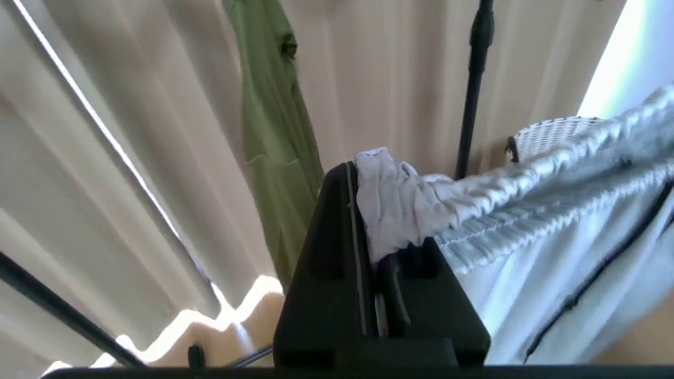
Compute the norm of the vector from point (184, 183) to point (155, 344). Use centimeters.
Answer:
The Euclidean distance from point (184, 183) to point (155, 344) measures 51.5 cm.
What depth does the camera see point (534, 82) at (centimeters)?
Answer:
In camera coordinates, point (534, 82) has a depth of 90.2 cm.
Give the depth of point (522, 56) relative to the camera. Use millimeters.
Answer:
Point (522, 56) appears at a camera distance of 829 mm.
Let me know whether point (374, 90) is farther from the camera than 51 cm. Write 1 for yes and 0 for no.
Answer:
1
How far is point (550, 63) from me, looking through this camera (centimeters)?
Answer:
The z-distance from the camera to point (550, 63) is 87.9 cm.
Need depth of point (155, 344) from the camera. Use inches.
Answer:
In this image, the depth of point (155, 344) is roughly 36.0 in.
